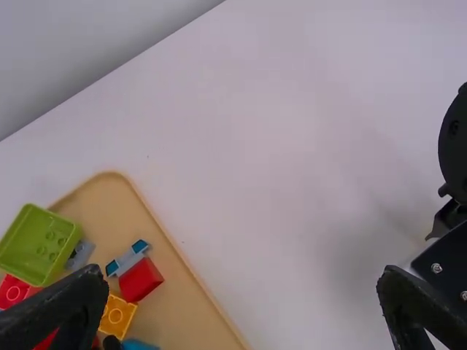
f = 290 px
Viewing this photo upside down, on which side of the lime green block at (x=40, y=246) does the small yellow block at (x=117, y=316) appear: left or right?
Left.

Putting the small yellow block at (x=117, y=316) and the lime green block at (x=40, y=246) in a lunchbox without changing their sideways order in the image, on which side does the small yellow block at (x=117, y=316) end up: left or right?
Right.

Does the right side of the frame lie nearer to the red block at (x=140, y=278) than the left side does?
No.

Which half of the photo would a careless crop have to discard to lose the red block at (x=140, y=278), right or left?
Left.

